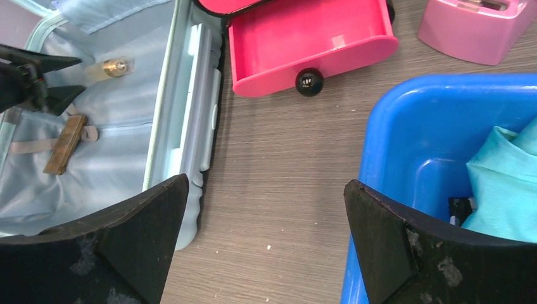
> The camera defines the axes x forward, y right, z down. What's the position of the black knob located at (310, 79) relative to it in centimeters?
[27.9, 4.1, -7.5]
